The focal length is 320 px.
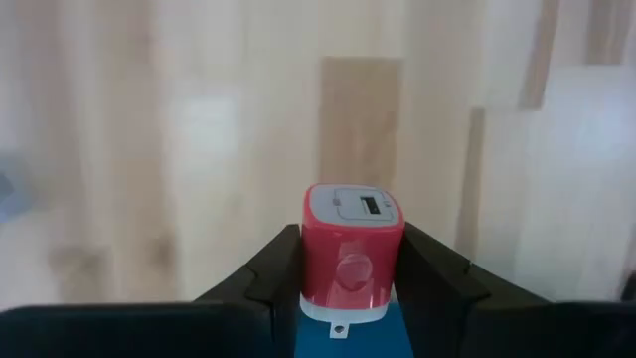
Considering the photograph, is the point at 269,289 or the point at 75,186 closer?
the point at 269,289

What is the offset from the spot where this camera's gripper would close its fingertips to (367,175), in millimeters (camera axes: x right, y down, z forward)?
(18, -23, 83)

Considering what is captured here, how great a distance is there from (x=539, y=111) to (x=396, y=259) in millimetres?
161

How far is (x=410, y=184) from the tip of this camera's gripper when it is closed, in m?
0.099

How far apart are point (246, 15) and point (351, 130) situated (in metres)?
0.083

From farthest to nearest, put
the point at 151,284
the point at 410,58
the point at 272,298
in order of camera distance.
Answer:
the point at 151,284 > the point at 410,58 > the point at 272,298

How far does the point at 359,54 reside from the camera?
17.7 centimetres

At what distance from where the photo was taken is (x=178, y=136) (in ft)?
0.592

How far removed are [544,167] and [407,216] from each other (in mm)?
90

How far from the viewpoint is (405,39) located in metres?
0.176

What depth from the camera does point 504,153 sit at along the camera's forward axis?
0.640 ft

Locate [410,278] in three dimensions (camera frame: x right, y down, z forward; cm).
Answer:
(2.4, 2.5, 8.5)

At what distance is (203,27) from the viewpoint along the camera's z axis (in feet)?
0.553

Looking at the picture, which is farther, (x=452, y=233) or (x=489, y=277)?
(x=452, y=233)

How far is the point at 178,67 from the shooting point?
0.565 feet

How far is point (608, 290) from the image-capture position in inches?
8.76

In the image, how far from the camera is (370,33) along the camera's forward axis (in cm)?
17.5

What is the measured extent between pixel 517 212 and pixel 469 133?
62 mm

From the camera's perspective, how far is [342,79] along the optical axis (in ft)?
0.588

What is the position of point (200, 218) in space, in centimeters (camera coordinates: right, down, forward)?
(-7.2, 2.1, 19.2)

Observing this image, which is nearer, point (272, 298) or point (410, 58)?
point (272, 298)

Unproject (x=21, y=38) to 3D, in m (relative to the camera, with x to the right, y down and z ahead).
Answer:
(-0.153, -0.074, 0.164)

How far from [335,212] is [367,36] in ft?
0.410

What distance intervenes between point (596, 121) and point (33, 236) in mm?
345

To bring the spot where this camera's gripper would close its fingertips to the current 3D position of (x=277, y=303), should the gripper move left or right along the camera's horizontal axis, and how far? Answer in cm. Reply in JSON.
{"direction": "left", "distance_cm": 1.9}

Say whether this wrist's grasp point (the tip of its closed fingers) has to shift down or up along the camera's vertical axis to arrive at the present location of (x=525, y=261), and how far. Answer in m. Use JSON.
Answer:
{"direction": "down", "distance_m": 0.033}

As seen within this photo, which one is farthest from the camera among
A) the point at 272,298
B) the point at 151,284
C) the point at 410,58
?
the point at 151,284
